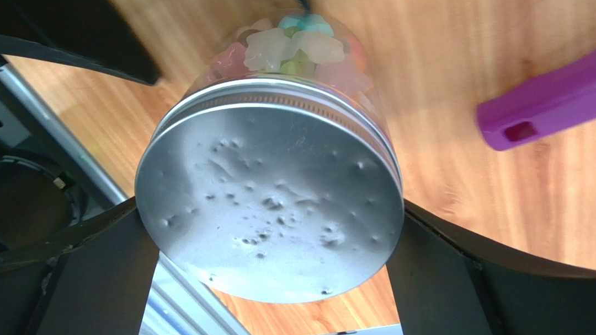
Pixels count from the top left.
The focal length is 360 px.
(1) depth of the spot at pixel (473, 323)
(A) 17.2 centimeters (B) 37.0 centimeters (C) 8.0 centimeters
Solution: C
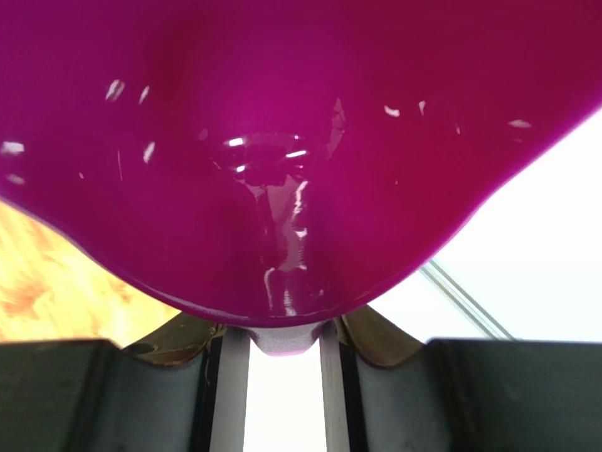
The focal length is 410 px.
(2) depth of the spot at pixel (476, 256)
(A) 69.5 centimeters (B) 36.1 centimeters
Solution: A
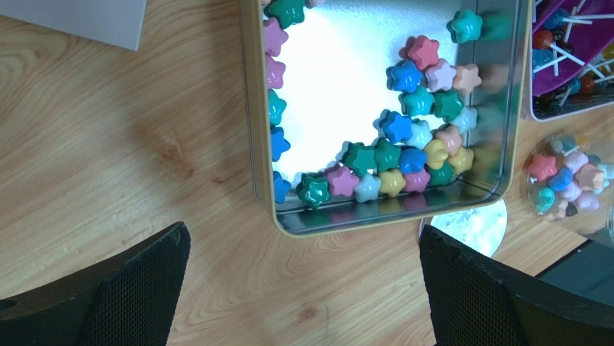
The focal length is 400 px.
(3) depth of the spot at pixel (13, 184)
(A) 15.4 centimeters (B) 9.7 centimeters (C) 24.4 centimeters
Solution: C
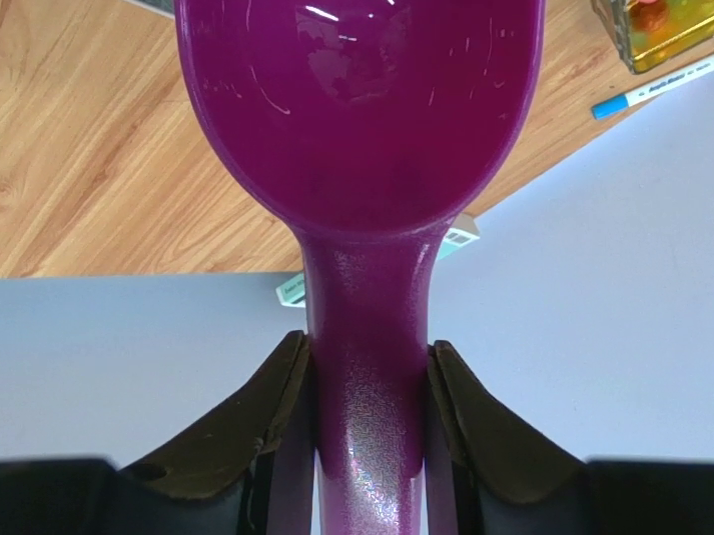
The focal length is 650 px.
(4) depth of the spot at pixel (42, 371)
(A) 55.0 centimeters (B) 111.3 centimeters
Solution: A
